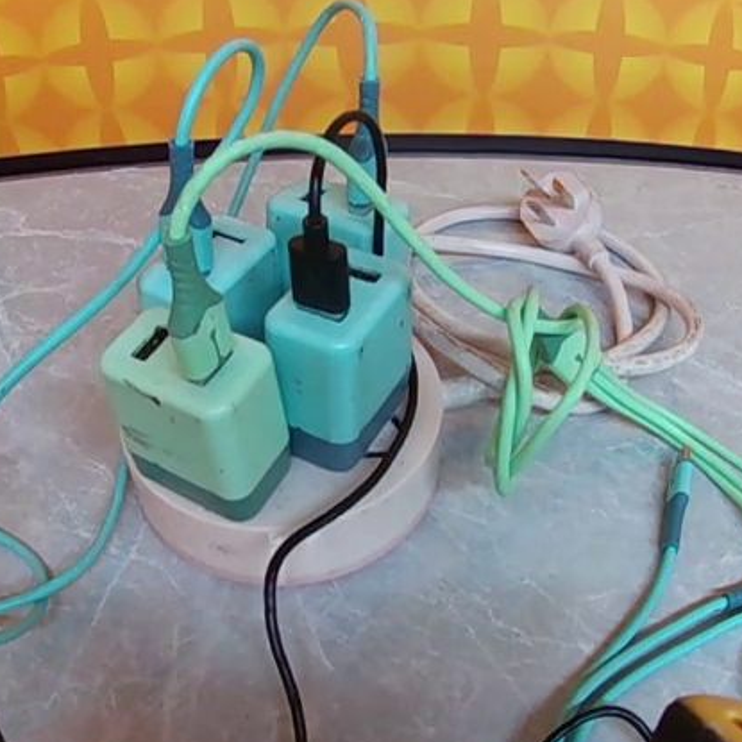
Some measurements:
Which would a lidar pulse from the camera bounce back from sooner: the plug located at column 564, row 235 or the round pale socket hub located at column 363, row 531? The round pale socket hub.
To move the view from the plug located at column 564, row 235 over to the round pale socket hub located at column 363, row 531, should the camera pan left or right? Left.
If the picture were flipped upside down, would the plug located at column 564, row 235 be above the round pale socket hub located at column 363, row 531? No.
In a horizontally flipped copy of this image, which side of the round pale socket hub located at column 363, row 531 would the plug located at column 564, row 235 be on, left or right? Left.
